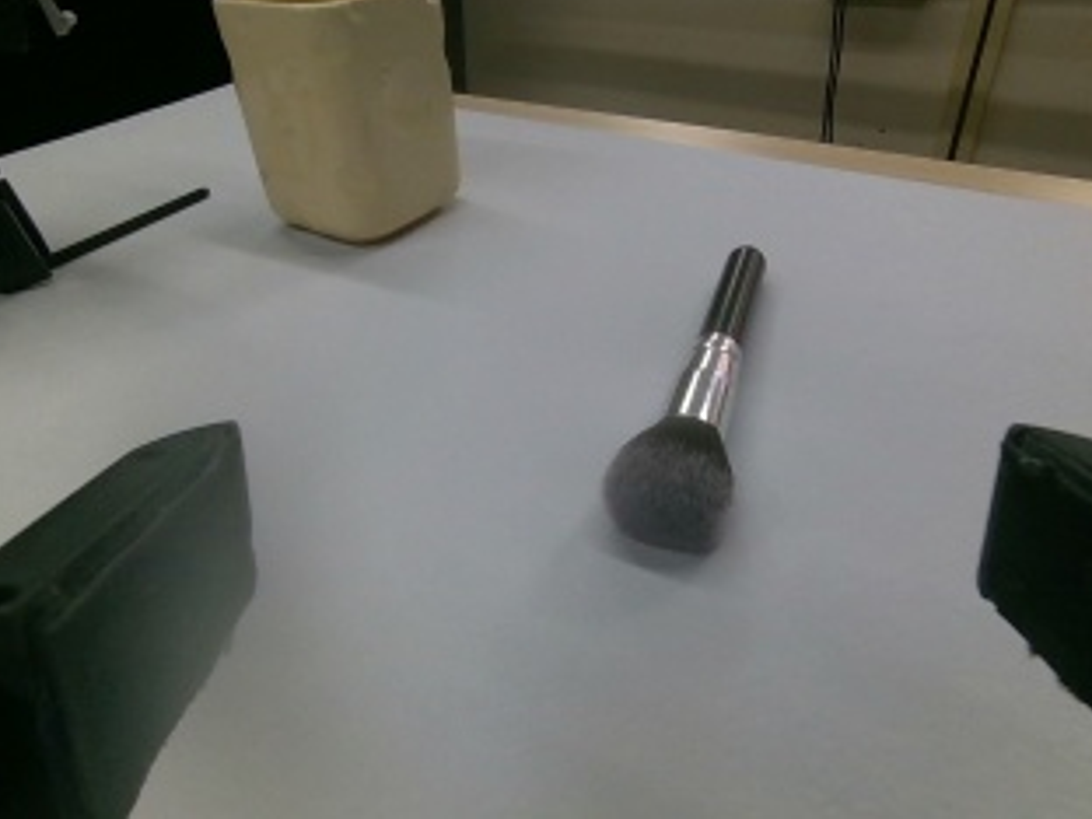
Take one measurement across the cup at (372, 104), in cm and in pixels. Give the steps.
True span ≈ 9.7 cm
Edges: (246, 120), (451, 95)
Span in pixels = √((451 − 246)² + (120 − 95)²) = 207 px
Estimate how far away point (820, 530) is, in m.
0.208
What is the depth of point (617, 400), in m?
0.260
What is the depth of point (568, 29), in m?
1.557
